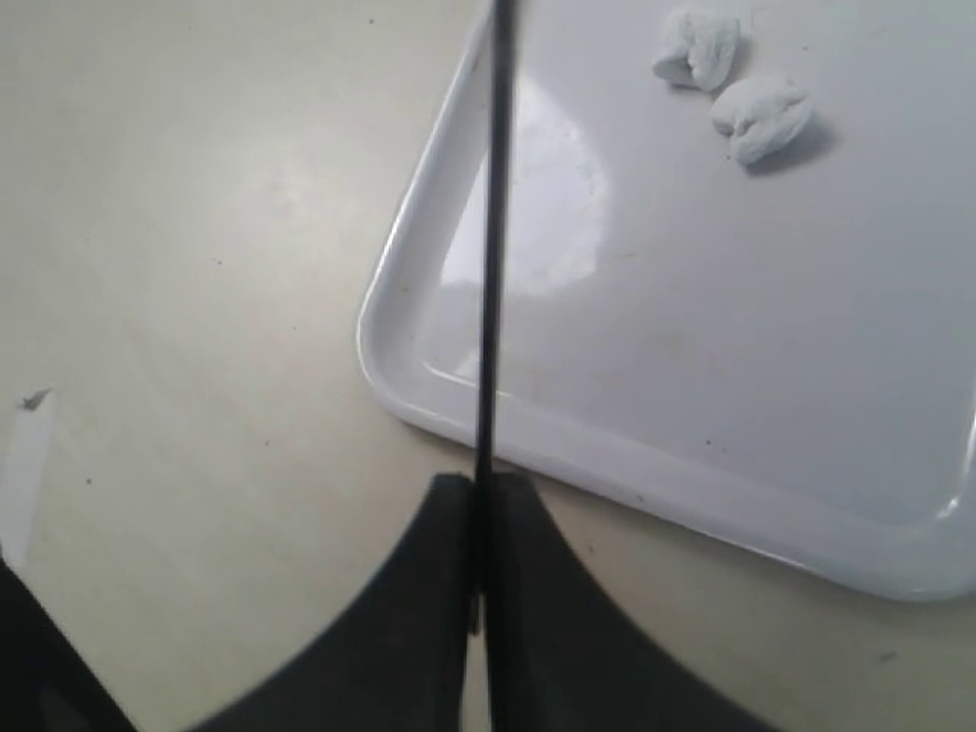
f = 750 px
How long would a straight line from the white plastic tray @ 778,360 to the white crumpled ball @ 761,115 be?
7.3 centimetres.
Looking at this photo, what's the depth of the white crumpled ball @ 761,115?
22.3 centimetres.
